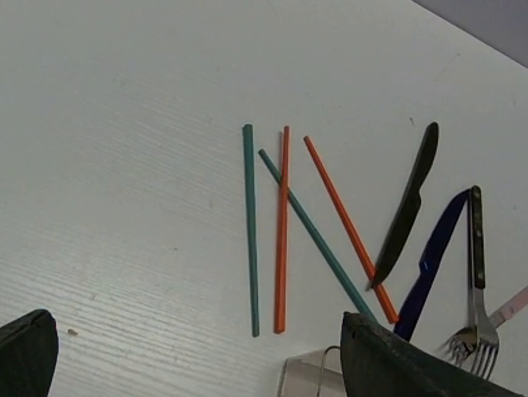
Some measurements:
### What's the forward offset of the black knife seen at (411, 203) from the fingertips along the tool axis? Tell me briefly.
Approximately 28.2 cm.

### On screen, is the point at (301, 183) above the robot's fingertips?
Yes.

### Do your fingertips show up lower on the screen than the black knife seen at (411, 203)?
Yes.

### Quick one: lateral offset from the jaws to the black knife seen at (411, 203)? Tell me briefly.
Probably 19.5 cm right.

